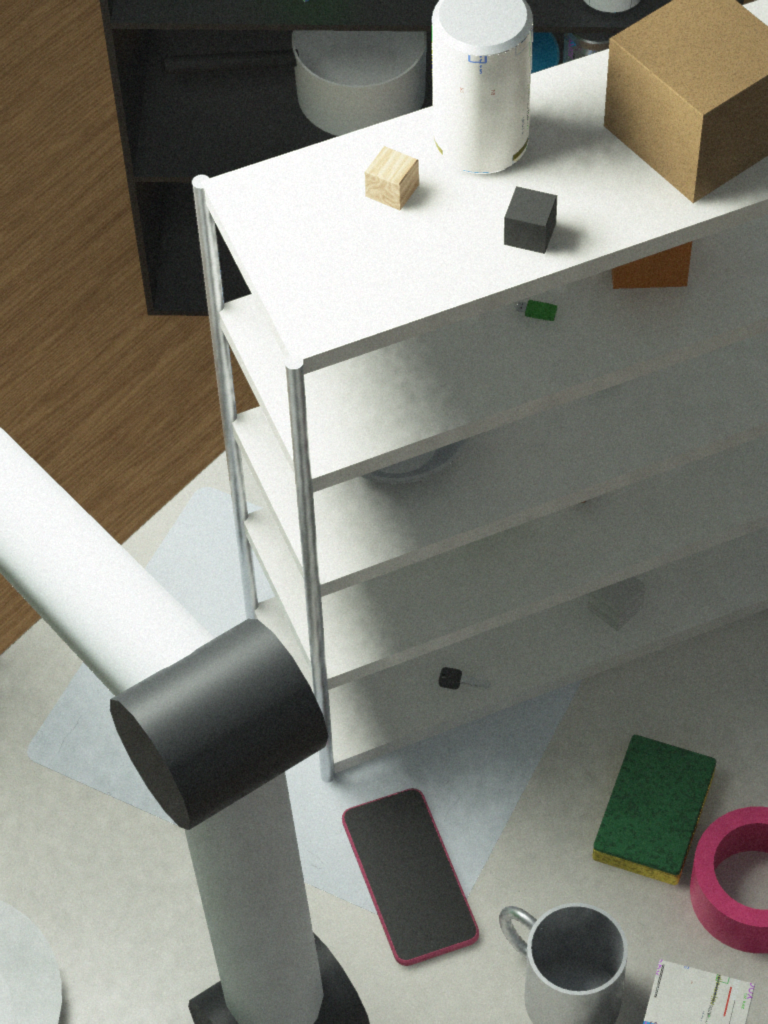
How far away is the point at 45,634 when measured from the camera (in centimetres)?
222.0

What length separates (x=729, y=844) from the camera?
6.769 feet

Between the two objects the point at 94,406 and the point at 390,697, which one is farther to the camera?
the point at 94,406

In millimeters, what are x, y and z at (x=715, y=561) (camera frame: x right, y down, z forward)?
(288, 43, 2227)

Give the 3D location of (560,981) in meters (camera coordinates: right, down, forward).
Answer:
(0.139, 0.369, 2.020)

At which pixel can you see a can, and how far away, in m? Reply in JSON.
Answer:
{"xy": [481, 82], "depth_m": 1.688}

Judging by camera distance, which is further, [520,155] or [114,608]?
[520,155]

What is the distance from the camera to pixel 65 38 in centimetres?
375.9

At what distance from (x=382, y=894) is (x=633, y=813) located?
21.4cm

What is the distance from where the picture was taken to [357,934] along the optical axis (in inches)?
80.77

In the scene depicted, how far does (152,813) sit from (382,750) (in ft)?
0.647

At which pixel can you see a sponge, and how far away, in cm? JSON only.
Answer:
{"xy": [654, 809], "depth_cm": 208.2}

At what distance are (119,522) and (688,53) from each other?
1.677 metres

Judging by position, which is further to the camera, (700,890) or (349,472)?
(700,890)

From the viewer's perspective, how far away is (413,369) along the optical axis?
1.842 m

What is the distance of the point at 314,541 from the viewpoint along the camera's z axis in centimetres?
184.1

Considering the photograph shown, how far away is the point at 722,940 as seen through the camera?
2037 mm

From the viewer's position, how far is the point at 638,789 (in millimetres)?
2093

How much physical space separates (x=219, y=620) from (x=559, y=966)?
433 mm
